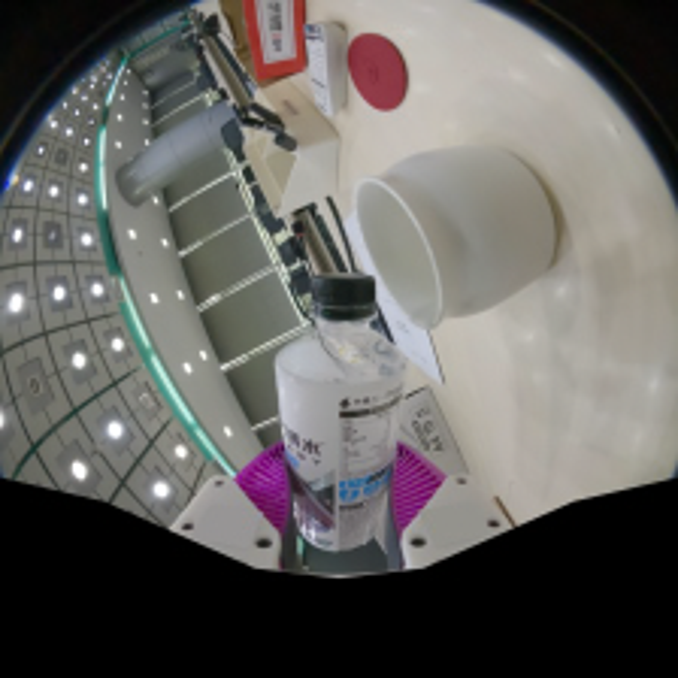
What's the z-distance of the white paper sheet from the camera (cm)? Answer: approx. 43.7 cm
